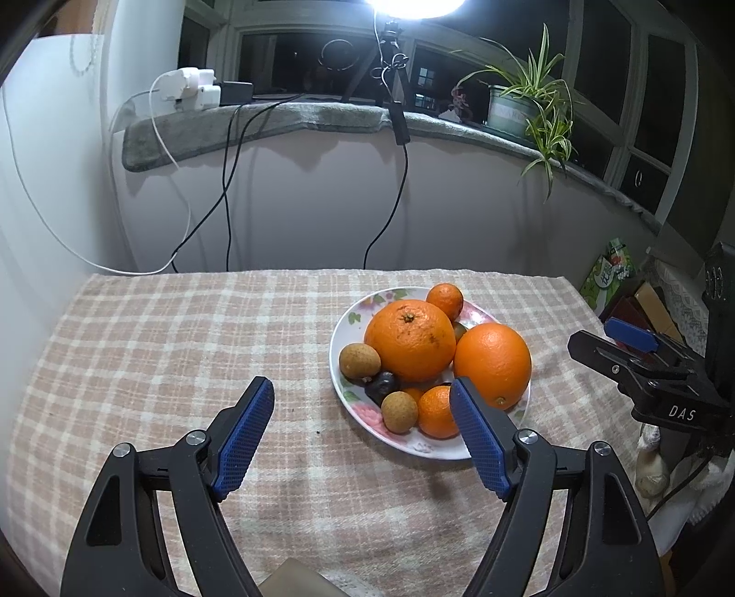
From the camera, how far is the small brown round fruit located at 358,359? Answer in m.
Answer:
0.194 meters
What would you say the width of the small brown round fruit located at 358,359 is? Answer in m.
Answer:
0.029 meters
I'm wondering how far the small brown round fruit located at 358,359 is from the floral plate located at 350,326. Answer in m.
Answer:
0.053 meters
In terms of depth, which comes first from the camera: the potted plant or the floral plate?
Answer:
the floral plate
